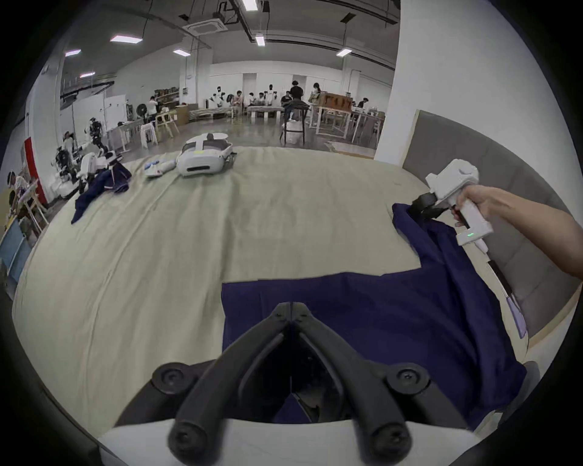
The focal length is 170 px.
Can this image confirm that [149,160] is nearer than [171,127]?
Yes

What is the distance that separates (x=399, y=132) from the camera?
3.009 feet

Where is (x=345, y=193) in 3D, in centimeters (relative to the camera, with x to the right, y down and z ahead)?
(15.5, -11.5, 47.1)

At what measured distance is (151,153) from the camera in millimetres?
2253

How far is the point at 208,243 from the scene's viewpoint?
0.286m

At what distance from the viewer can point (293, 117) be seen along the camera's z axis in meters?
2.484

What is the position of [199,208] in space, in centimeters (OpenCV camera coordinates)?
(-20.9, -5.8, 35.7)

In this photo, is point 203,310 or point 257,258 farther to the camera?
point 257,258

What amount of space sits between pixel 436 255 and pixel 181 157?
0.724m

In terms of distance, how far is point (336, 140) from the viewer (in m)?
3.371

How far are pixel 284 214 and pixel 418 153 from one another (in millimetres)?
879

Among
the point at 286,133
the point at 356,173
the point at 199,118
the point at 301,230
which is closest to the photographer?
the point at 301,230

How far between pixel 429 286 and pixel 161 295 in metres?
0.445

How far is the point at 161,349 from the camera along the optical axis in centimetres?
14.4

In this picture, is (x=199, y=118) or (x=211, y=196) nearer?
(x=211, y=196)

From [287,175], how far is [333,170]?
19.1 centimetres

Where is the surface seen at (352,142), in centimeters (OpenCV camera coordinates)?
(141.2, -211.8, 348.5)

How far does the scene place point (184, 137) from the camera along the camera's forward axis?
299.5 cm

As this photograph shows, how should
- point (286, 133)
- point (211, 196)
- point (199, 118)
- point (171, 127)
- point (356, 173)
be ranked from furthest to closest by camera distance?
point (199, 118) → point (171, 127) → point (286, 133) → point (356, 173) → point (211, 196)

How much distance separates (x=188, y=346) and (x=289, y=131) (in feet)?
9.638

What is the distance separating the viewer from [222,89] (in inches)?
186.60

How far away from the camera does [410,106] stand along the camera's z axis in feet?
2.433

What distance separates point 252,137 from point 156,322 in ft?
11.455
